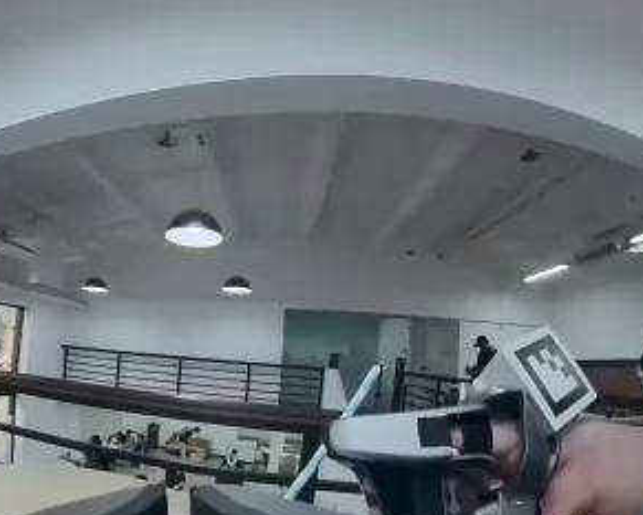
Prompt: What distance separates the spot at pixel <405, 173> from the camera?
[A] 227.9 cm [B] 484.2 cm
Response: B

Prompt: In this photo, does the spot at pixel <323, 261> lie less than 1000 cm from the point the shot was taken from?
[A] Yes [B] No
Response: A

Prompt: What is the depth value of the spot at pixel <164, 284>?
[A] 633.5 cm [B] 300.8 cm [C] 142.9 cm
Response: A

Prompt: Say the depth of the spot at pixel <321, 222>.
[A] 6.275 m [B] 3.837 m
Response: A

